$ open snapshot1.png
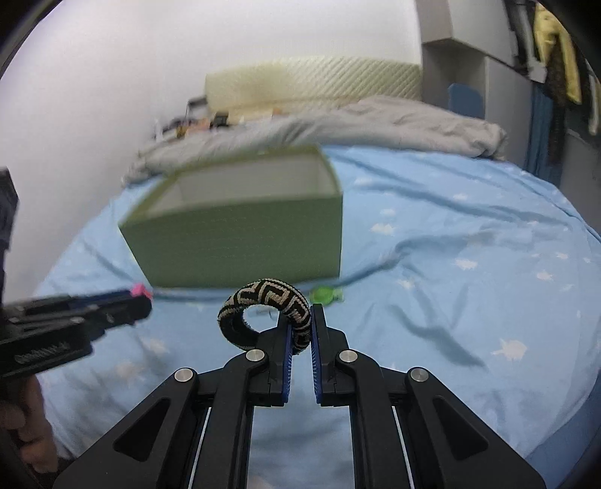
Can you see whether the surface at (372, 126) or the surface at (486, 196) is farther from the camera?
The surface at (372, 126)
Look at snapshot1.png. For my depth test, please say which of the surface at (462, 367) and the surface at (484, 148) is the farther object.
The surface at (484, 148)
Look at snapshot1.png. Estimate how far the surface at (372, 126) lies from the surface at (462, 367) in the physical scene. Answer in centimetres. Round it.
About 75 centimetres
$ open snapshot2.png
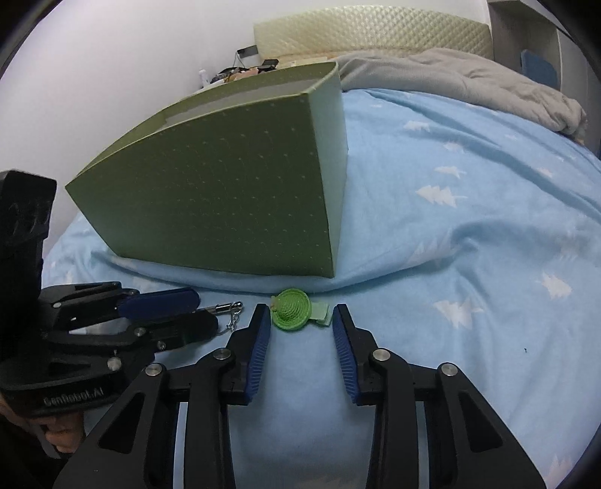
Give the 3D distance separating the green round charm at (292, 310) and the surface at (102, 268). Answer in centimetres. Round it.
About 24 centimetres
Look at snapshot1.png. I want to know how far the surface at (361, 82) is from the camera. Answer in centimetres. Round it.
About 139 centimetres
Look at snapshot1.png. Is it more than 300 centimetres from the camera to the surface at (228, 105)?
No
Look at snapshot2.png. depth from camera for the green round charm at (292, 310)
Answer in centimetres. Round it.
About 12 centimetres
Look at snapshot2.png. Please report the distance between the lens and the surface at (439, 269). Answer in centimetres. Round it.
About 12 centimetres
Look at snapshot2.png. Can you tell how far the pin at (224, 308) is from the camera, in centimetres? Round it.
About 14 centimetres
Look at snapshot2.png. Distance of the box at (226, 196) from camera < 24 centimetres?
Yes
